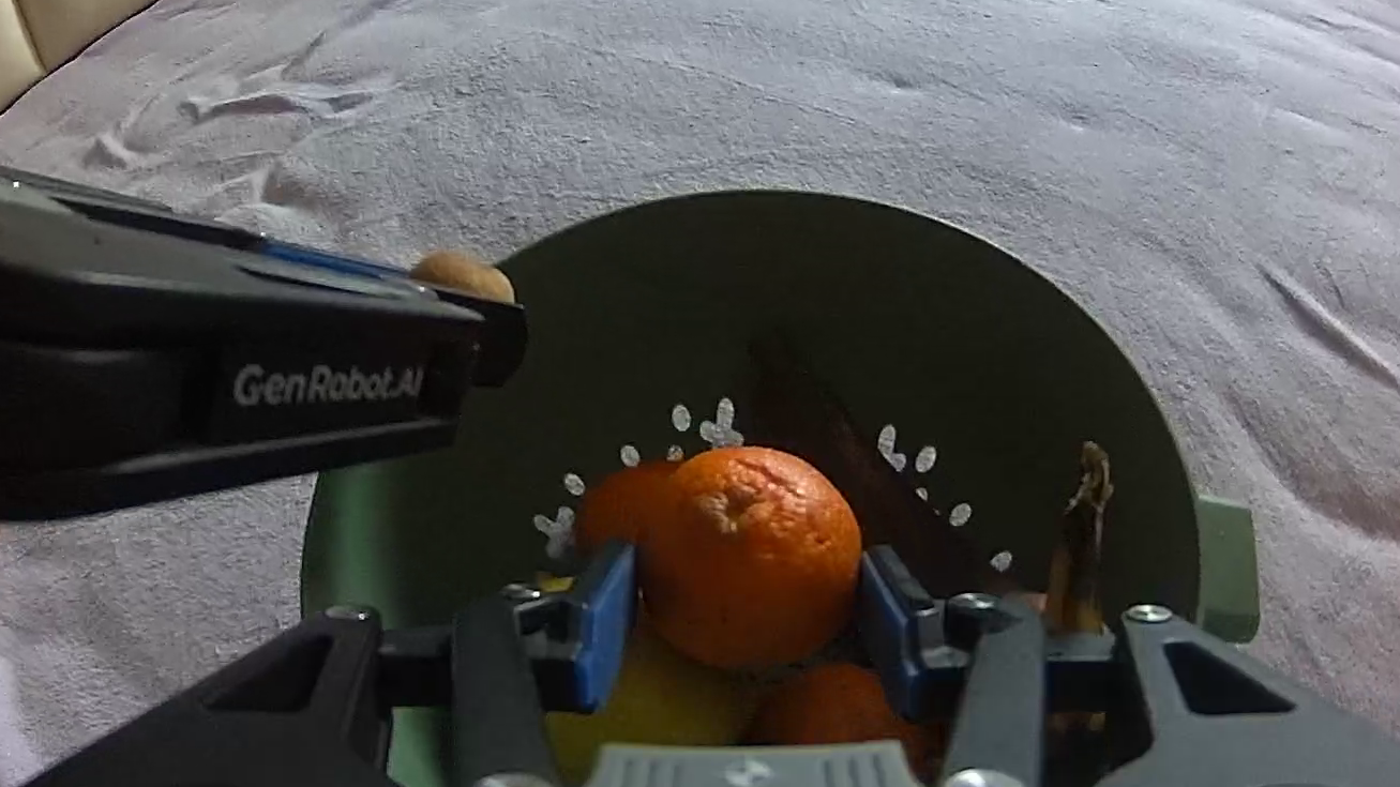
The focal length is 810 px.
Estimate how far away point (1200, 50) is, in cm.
48.3
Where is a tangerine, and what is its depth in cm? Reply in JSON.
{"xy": [748, 553], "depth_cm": 12.8}
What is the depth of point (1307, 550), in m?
0.221
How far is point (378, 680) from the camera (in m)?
0.082
